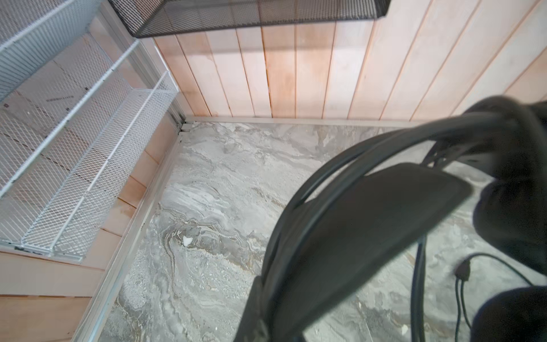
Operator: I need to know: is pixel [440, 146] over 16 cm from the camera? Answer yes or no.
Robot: no
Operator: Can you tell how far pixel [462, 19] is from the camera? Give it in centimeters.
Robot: roughly 31.5 cm
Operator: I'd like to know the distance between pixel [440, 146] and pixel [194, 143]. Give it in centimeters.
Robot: roughly 51.0 cm
